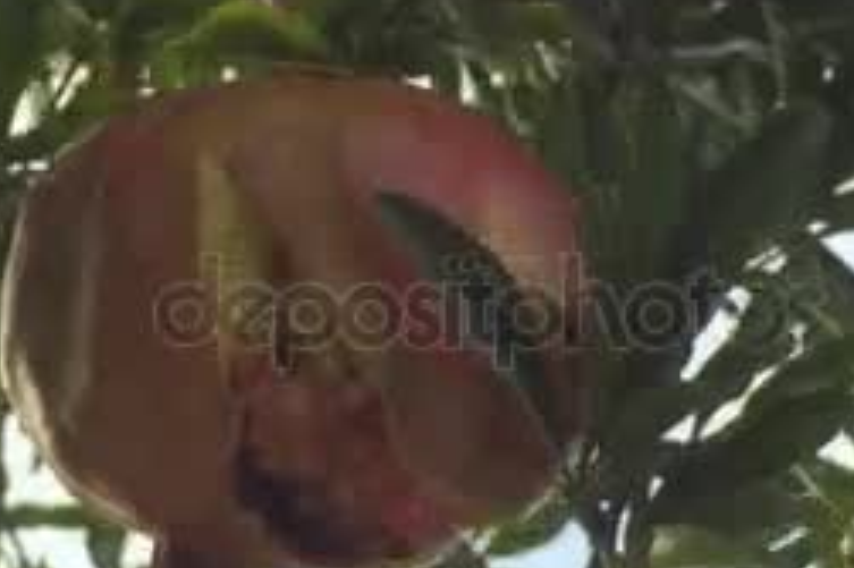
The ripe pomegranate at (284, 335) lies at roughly 61.5 centimeters from the camera.
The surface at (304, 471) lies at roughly 62.3 centimeters from the camera.
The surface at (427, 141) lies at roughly 63.5 centimeters from the camera.
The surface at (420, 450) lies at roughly 61.0 centimeters from the camera.
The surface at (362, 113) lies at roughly 64.0 centimeters from the camera.
